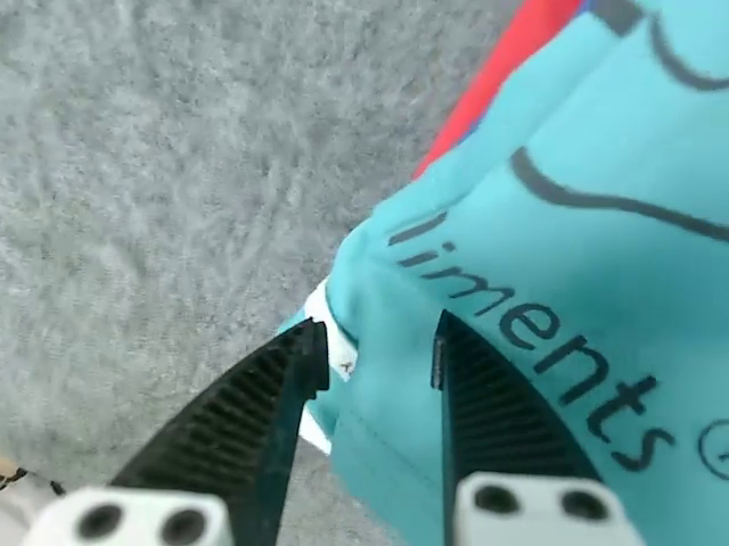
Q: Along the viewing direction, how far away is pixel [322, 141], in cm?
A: 15.8cm.
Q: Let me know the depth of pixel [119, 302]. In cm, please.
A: 19.1cm.
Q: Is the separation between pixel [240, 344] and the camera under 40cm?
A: Yes.
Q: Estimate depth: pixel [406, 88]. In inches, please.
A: 5.9in.
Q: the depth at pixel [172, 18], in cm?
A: 14.4cm.
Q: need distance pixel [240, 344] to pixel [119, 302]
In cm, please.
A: 4.7cm.
